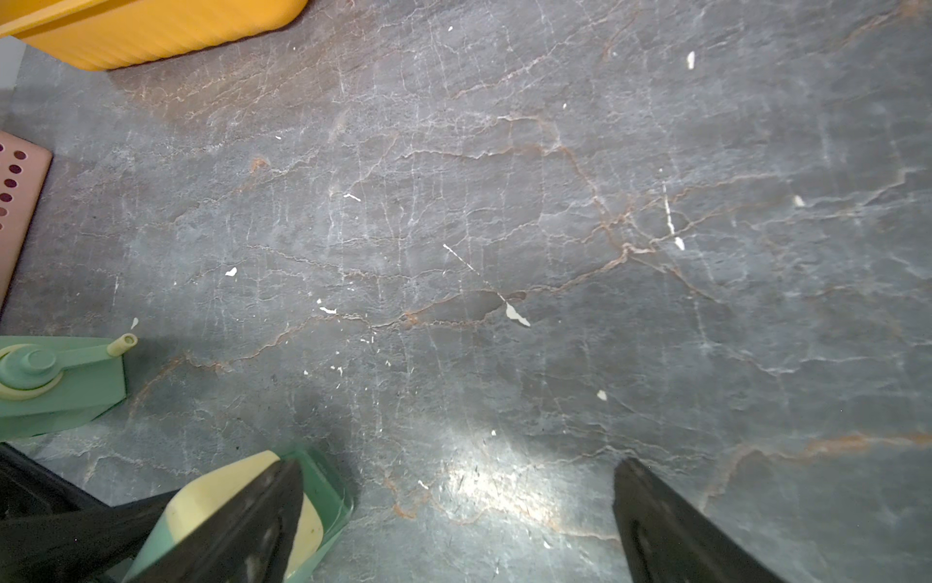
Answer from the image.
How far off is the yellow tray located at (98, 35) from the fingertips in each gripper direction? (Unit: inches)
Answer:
Shift 12.2 inches left, 5.8 inches up and 10.9 inches forward.
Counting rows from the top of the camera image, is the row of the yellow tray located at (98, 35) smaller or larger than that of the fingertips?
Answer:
The row number is smaller for the yellow tray located at (98, 35).
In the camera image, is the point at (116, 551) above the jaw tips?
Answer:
No.
